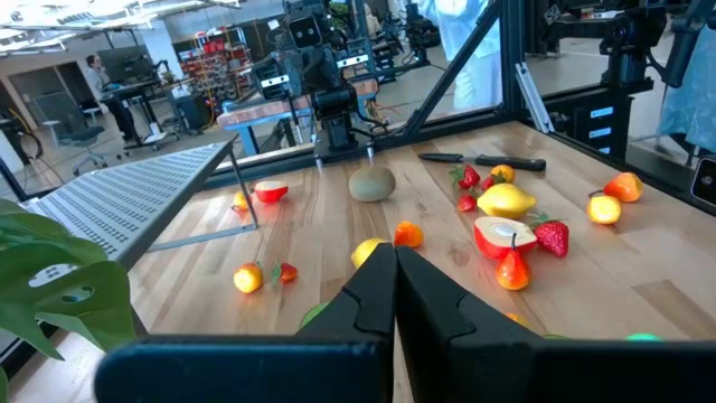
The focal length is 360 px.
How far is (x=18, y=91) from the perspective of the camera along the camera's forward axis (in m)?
4.045

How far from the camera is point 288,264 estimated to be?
41.6 cm

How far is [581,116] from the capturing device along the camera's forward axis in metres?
0.740

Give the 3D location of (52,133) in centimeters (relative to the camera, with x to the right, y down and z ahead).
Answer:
(-357.7, -82.2, 415.7)

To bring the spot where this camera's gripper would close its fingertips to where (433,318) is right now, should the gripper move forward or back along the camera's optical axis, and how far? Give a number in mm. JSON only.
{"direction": "back", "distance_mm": 43}

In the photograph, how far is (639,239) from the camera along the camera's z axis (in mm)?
351

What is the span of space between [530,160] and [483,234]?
235mm

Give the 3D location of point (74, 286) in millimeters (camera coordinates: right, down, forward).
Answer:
(-137, 39, 172)

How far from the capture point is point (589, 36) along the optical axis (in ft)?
2.495

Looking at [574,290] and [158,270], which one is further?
[158,270]

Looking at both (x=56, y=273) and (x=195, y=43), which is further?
(x=195, y=43)

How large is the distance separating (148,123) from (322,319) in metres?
5.188

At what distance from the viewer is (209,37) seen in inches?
165.40

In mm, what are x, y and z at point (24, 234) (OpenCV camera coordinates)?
(-161, 14, 171)

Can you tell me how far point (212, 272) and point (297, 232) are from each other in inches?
4.84

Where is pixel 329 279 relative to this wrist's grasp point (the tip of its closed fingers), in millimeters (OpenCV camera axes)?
(-44, 63, 292)

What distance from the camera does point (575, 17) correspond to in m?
0.830

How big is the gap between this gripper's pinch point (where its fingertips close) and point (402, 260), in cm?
1.7

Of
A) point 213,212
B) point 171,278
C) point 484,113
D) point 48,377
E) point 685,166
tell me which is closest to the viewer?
point 48,377

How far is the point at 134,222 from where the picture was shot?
0.297 metres

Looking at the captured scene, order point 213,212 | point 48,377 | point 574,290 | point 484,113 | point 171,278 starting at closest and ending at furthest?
point 574,290 → point 48,377 → point 171,278 → point 213,212 → point 484,113

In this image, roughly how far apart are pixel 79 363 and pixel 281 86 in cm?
44.8

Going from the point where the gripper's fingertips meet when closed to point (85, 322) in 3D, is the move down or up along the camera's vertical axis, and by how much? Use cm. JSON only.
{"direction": "down", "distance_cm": 3.3}

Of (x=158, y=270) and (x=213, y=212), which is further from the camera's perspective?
(x=213, y=212)

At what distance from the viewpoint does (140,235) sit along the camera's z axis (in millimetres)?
270

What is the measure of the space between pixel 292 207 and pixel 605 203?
42.8cm

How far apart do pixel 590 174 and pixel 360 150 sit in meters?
0.408
